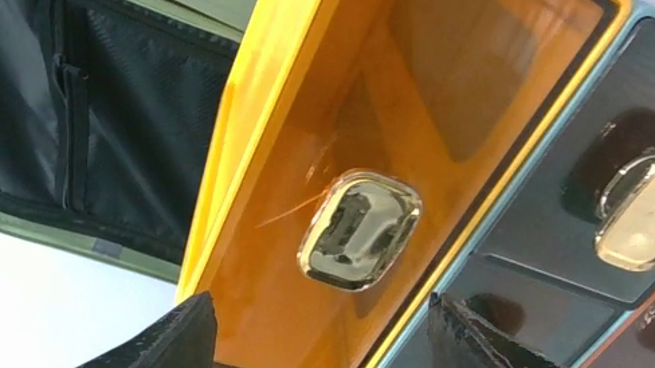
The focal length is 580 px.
The gold knob at pixel [365, 219]: how wide? Round it. Answer: 3 centimetres
What's the depth to the gold knob at pixel [365, 219]? Round it. Answer: 16 centimetres
